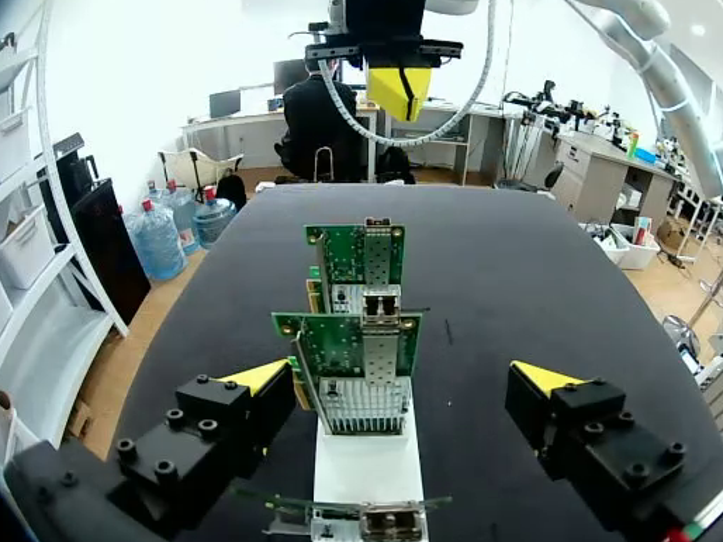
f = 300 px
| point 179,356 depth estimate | 27.7cm |
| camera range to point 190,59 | 194.0cm |
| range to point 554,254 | 41.0cm |
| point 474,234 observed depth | 46.0cm |
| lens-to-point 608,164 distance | 129.8cm |
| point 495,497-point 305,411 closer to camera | point 495,497 |
